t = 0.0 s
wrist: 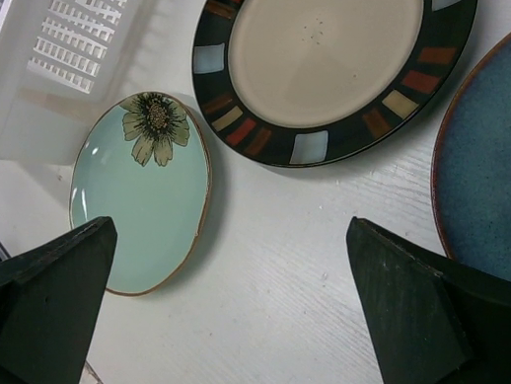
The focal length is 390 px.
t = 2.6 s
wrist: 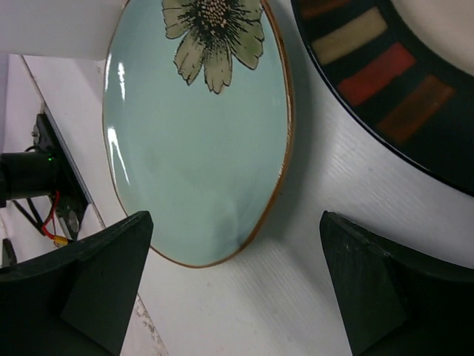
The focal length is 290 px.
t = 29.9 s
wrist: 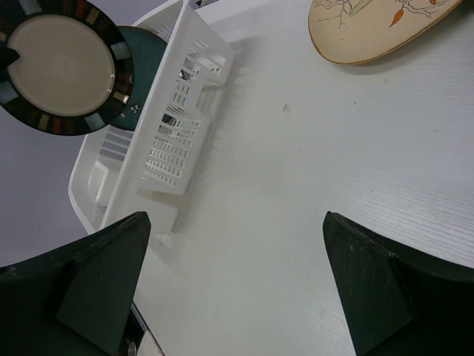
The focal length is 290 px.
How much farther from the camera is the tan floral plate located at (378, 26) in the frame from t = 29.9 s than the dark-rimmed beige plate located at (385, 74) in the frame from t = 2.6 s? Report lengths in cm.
23.4 cm
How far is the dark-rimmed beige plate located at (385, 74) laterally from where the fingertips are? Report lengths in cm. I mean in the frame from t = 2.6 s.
5.6 cm to the right
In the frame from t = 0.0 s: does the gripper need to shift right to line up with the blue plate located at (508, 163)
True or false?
true
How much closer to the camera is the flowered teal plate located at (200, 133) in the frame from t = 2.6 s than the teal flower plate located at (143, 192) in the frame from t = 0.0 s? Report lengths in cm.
18.4 cm
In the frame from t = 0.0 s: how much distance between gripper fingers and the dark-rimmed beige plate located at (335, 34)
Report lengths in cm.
20.7 cm
